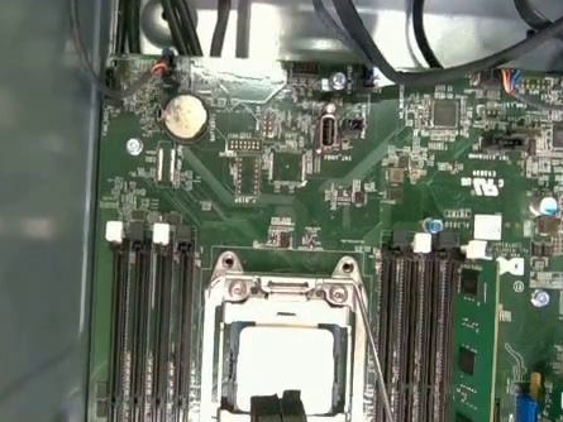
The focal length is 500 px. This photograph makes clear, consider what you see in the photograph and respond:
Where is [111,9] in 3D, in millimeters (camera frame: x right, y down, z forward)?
(-85, -101, 247)

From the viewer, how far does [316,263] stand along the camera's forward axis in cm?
23.6

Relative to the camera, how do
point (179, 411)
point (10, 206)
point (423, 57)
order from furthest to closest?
point (423, 57)
point (179, 411)
point (10, 206)

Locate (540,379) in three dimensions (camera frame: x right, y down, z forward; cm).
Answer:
(11.7, 7.6, 23.1)

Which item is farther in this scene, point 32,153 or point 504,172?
point 504,172

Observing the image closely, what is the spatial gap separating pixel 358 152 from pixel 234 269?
3.16 inches

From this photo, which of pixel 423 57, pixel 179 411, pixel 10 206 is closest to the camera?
pixel 10 206

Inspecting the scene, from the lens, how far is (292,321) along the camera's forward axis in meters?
0.23

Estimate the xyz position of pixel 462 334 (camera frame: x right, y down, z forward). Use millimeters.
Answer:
(80, 55, 227)

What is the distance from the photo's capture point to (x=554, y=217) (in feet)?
0.81

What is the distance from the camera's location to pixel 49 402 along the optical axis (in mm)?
188

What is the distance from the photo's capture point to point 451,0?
10.24 inches

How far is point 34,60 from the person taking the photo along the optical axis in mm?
163

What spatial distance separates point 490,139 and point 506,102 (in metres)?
0.02

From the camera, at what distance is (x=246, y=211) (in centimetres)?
23.5

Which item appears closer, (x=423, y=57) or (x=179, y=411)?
(x=179, y=411)

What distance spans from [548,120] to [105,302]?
22.7 centimetres

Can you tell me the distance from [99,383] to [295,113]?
6.13 inches

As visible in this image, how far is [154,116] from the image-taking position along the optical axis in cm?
22.9

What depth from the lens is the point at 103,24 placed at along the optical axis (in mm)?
234

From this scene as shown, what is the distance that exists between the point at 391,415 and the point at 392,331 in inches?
1.53

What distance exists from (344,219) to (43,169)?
0.13 metres
